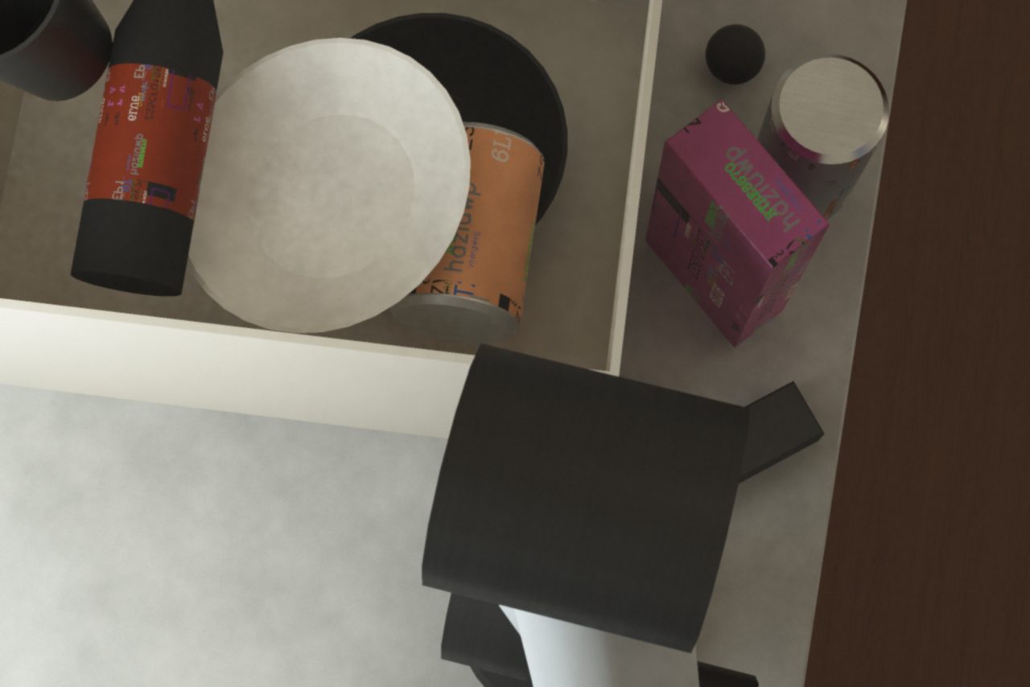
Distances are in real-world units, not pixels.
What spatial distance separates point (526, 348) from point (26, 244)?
321 mm

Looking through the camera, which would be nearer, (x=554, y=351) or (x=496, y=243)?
(x=496, y=243)

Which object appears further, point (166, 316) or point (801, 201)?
point (166, 316)

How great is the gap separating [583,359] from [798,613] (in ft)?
0.654

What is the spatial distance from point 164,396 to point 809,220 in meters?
0.401

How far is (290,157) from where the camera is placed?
0.972m

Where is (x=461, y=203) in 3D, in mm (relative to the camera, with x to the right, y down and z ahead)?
(-29, -75, 917)

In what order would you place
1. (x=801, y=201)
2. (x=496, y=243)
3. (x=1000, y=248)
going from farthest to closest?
(x=1000, y=248) > (x=496, y=243) > (x=801, y=201)

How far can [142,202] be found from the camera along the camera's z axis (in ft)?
2.950

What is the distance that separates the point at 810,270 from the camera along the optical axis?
41.47 inches

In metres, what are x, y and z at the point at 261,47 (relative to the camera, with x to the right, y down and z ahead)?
(-0.163, -0.191, 1.091)

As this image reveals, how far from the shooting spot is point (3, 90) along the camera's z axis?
1.051 m

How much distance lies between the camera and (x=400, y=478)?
1028 mm

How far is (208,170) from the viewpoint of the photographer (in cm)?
96.8

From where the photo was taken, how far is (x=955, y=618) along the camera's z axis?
1807 mm

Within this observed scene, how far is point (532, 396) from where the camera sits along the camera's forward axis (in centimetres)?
61.2

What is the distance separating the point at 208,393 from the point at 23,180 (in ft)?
0.675
